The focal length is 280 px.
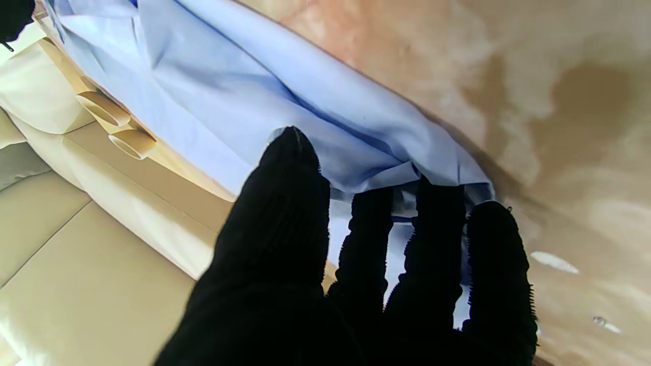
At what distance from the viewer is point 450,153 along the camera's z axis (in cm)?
10.8

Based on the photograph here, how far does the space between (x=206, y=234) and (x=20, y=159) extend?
1.634 ft

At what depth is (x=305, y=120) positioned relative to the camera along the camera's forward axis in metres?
0.14

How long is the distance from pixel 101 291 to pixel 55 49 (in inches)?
31.24

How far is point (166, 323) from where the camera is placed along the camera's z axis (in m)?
0.43

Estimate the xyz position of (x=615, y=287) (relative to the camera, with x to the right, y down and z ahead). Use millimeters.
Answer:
(119, 42, 113)

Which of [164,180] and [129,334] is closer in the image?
[129,334]

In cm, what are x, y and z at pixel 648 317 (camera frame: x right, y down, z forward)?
(13.4, 5.4, 11.2)

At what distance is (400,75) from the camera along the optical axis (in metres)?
0.11

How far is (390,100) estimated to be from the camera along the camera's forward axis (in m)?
0.12

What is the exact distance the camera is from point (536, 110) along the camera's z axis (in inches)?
3.42

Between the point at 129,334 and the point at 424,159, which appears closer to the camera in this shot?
the point at 424,159

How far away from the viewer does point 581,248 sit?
0.11m

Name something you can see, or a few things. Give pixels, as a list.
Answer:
- shirt (229,91)

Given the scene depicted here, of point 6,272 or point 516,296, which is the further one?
point 6,272

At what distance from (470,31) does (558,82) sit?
0.03m

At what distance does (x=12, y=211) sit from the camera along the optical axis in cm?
54.0

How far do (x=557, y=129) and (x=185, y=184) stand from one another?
0.64 meters
